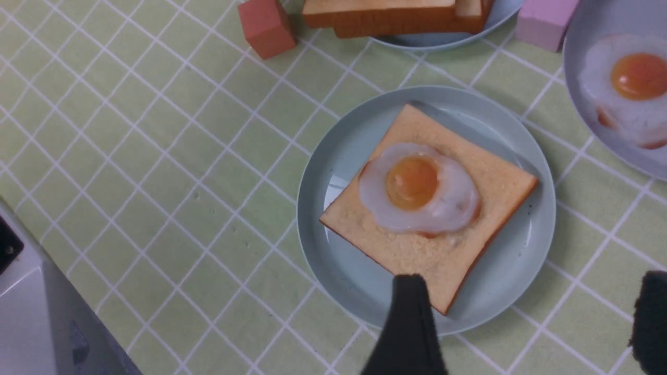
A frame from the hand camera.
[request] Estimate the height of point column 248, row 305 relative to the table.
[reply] Its height is 0.0 cm.
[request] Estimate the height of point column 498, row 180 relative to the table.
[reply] It's 1.9 cm up.
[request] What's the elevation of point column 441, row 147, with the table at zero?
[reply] Its height is 1.8 cm.
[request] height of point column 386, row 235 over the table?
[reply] It's 1.7 cm up.
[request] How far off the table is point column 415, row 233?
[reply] It's 1.9 cm up.
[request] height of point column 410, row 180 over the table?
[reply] Its height is 2.8 cm.
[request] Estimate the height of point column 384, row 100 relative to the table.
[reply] It's 1.6 cm up.
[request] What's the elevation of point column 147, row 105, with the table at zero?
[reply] It's 0.0 cm up.
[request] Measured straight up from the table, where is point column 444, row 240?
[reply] Its height is 1.8 cm.
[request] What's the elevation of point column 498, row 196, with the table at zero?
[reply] Its height is 1.9 cm.
